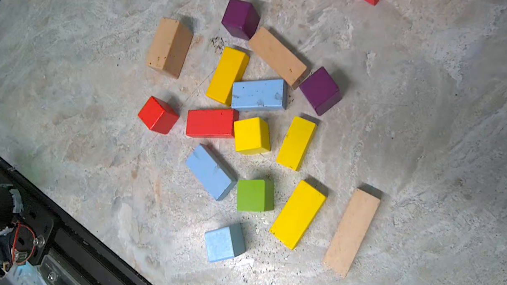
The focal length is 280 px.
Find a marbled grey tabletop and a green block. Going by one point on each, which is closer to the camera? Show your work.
Marbled grey tabletop: at (506, 131), depth ~ 25.0 cm
Green block: at (254, 195), depth ~ 28.7 cm
Comparison: 25.0 < 28.7
Closer to the camera: marbled grey tabletop
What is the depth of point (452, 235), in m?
0.253
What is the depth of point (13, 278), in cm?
40.1
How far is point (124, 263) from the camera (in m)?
0.357
